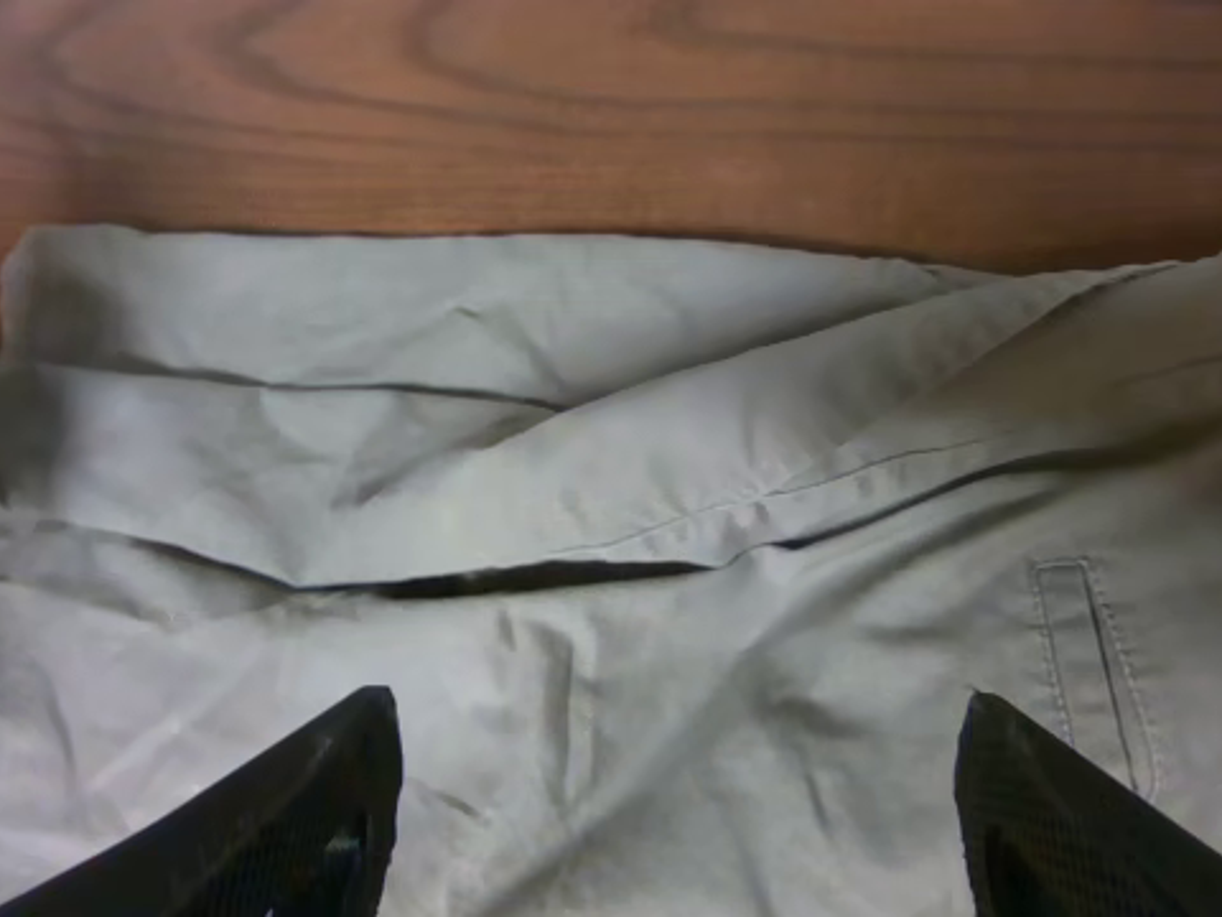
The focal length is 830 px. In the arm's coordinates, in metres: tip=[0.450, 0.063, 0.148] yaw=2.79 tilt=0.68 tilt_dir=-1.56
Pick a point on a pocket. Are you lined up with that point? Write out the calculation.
Pocket: pixel (1085, 653)
Going straight down, the gripper lands at: (827, 678)
Error right in the picture ≈ 0.071 m
Error up in the picture ≈ 0.008 m
Picture right, in the arm's axes = (cos(yaw), sin(yaw)) = (cos(2.79), sin(2.79)) = (-0.939, 0.344)
Picture up, in the arm's axes = (-sin(yaw), cos(yaw)) = (-0.344, -0.939)
Move = error right × picture right + error up × picture up = 0.071 × (-0.939, 0.344) + 0.008 × (-0.344, -0.939) = (-0.069, 0.017) m
Target = tip + move = (0.450, 0.063) + (-0.069, 0.017) = (0.381, 0.080) m
Length of the move = √((-0.069)² + 0.017²) = 0.071 m
Lined up (within 0.02 m)? 0.071 ≥ 0.02, so no
